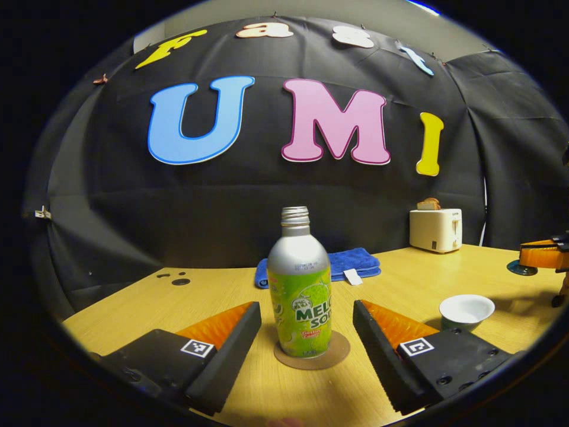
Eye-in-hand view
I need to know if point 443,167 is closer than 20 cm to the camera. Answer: no
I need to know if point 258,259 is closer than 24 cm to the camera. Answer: no
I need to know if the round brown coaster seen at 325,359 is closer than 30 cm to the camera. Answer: yes
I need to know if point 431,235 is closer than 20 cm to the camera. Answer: no
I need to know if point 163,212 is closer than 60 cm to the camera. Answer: yes
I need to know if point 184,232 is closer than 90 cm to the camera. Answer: yes
